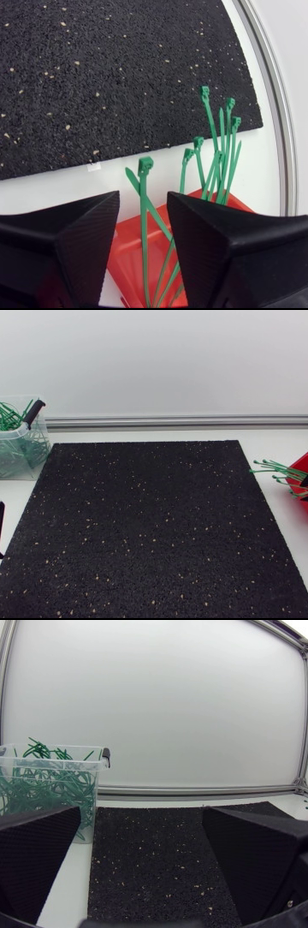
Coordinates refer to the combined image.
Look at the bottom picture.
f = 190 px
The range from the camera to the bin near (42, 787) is 303mm.
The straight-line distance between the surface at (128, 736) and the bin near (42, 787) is 353mm.
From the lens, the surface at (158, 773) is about 659mm away.
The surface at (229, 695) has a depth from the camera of 637mm.
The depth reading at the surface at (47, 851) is 69mm.
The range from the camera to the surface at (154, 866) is 307mm.
